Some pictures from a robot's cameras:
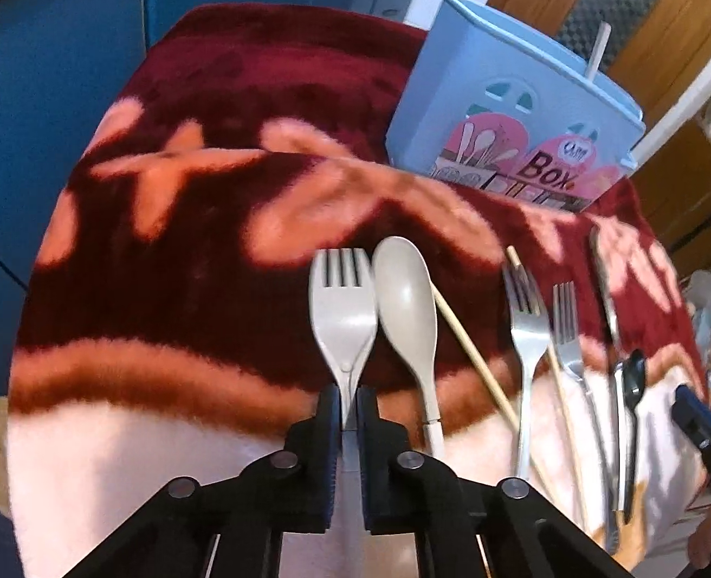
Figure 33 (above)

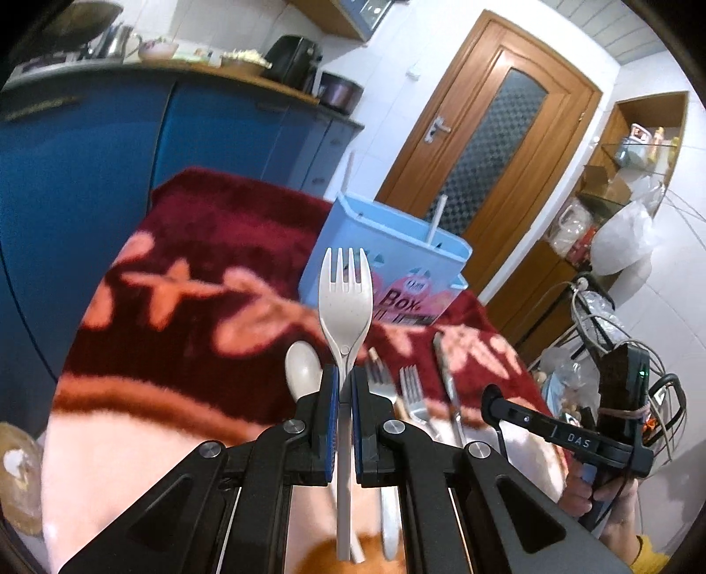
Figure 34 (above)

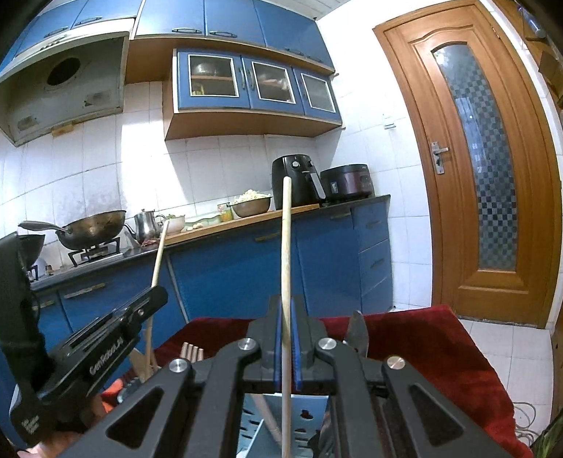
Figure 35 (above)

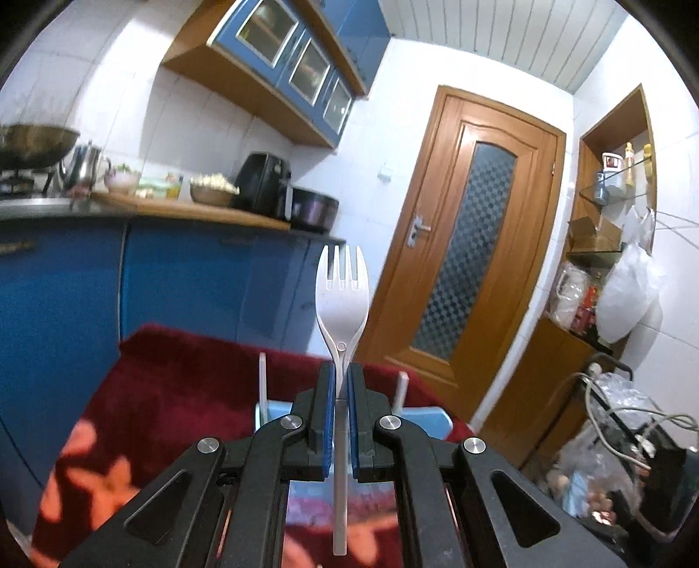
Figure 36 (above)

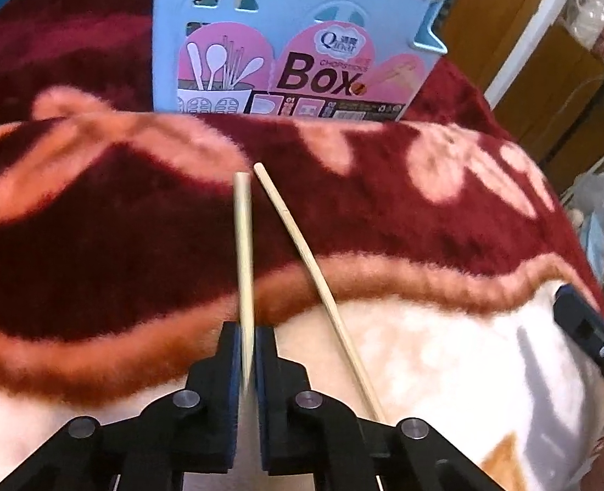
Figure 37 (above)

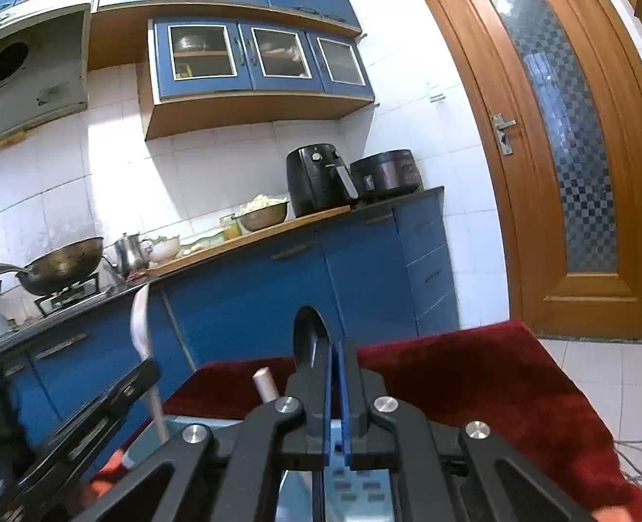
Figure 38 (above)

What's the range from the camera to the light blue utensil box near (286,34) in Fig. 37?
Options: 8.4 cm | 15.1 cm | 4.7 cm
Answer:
15.1 cm
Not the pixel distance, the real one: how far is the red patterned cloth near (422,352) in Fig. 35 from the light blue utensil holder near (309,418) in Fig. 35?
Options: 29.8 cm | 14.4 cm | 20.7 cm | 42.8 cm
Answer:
20.7 cm
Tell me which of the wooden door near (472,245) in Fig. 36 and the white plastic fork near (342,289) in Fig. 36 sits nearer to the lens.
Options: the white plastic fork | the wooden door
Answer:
the white plastic fork
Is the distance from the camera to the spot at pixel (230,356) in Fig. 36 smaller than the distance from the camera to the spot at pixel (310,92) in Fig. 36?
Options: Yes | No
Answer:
Yes
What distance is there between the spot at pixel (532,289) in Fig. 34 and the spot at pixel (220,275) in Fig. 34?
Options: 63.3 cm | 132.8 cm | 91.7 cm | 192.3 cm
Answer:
132.8 cm
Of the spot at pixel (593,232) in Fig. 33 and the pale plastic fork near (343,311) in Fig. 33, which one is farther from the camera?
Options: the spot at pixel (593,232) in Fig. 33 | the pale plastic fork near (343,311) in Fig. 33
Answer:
the spot at pixel (593,232) in Fig. 33
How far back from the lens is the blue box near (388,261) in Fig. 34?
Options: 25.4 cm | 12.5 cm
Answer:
25.4 cm
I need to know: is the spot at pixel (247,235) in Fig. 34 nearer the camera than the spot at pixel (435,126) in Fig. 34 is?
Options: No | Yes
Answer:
Yes
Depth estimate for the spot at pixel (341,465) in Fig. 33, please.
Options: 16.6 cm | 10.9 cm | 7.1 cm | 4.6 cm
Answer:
10.9 cm
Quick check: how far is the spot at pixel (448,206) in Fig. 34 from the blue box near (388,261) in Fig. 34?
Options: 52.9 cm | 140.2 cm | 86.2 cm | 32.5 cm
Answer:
140.2 cm
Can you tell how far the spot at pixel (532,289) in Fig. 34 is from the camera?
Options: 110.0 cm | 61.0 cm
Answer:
110.0 cm
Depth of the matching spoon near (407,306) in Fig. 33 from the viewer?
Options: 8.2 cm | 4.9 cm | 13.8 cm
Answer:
13.8 cm
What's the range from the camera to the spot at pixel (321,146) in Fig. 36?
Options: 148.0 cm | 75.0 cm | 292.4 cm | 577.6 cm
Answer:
148.0 cm
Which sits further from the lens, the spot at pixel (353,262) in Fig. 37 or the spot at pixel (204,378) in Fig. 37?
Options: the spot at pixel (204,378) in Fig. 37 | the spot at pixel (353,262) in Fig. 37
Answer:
the spot at pixel (353,262) in Fig. 37
